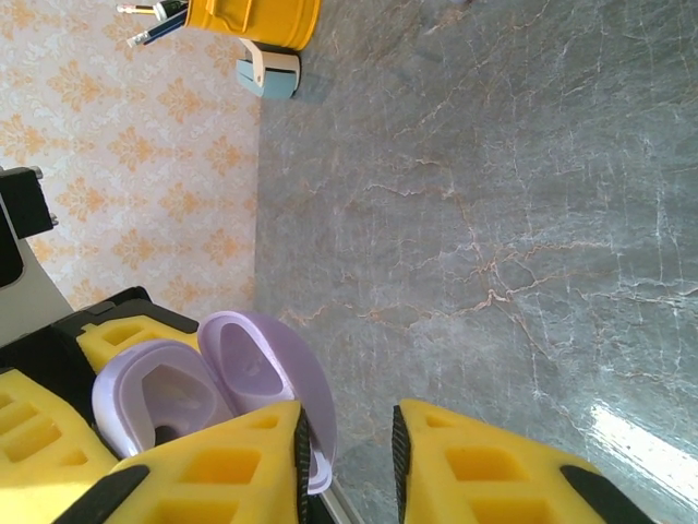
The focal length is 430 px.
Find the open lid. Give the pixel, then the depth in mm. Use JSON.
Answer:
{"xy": [262, 377], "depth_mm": 101}

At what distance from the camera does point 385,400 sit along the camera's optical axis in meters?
0.33

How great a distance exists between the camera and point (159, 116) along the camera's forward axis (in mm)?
588

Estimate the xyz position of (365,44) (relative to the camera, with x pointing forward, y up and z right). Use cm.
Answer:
(33.2, 16.7, 1.0)

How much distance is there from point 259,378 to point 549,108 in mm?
175

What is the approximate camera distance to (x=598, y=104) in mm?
174

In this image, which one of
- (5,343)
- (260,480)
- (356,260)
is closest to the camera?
(260,480)

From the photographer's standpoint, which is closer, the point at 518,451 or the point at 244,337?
the point at 518,451

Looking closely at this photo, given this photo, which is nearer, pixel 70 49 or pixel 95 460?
pixel 95 460

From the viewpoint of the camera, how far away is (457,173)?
0.25 m

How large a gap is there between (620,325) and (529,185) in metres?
0.07

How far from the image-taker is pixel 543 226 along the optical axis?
0.20 metres

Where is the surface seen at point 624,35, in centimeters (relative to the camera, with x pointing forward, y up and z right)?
(16.4, 8.7, 10.5)

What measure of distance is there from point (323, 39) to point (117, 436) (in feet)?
1.28

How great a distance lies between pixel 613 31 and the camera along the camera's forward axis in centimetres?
16.8

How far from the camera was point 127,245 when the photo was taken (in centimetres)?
61.0

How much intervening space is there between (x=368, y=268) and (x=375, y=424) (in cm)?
12.5

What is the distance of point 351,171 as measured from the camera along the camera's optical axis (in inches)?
14.16
